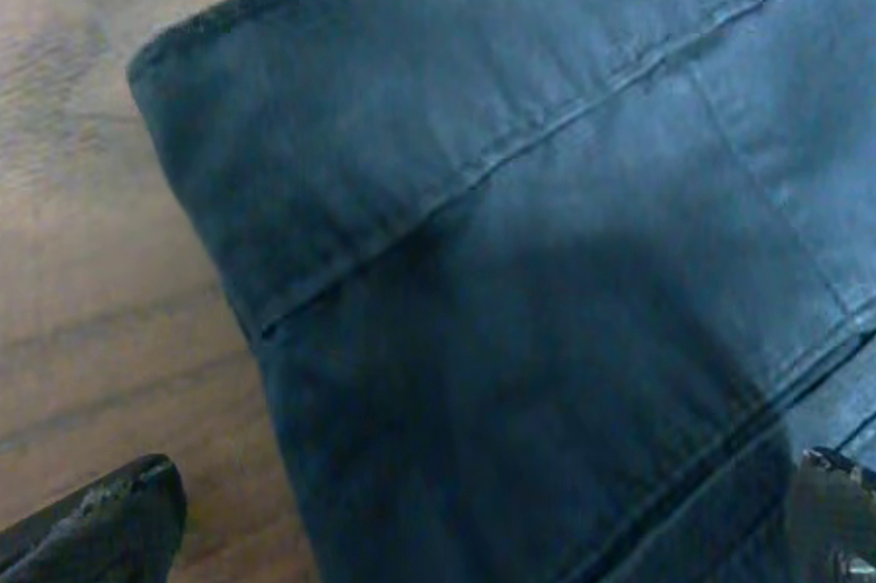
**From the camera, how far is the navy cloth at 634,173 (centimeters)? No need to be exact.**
about 12 cm

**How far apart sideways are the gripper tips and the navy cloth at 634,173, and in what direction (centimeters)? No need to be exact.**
3 cm to the right

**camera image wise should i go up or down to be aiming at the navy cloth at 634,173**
up

